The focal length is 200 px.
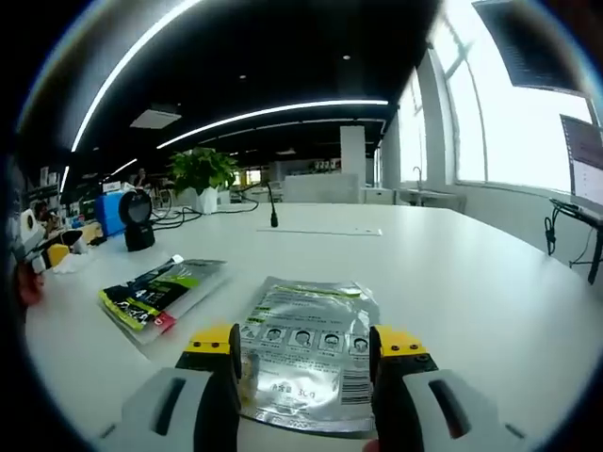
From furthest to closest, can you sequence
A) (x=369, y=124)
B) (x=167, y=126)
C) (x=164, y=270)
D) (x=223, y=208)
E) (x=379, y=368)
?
(x=369, y=124) → (x=167, y=126) → (x=223, y=208) → (x=164, y=270) → (x=379, y=368)

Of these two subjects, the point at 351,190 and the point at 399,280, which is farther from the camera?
the point at 351,190

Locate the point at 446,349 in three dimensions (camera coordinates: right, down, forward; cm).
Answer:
(10.1, 8.9, 10.7)

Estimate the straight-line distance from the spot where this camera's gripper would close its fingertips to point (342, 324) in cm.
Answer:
3.2

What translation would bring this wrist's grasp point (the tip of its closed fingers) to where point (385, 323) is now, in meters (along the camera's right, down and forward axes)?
(0.051, 0.022, 0.023)

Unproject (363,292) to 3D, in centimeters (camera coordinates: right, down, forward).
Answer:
(5.3, 6.3, 20.1)

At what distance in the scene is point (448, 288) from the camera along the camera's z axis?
18.9 cm

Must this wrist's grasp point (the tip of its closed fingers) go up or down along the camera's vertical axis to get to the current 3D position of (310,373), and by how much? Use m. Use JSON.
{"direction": "down", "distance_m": 0.033}

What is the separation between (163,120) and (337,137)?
14.936 feet

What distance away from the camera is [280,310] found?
0.563 ft

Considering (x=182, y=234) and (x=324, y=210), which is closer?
(x=182, y=234)

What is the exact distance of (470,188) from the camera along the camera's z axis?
1.236m

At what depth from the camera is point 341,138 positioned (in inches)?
199.24

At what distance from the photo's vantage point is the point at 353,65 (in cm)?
220.3

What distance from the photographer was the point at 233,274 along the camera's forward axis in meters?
0.246

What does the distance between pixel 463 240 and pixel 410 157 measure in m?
3.262

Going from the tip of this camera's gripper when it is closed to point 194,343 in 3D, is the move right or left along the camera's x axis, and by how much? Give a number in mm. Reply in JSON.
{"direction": "left", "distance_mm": 68}

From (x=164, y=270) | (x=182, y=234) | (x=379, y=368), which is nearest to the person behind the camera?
(x=379, y=368)

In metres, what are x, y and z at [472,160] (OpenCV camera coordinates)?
(1.359, -0.616, 1.216)

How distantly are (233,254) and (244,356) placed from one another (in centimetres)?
22.7

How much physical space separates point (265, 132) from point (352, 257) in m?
5.646

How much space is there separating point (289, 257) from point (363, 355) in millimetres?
208

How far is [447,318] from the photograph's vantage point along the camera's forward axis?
141 millimetres

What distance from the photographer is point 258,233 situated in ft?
1.481

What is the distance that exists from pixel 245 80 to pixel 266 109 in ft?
3.701

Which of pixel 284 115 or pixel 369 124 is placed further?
pixel 369 124

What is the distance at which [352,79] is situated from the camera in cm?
263.4
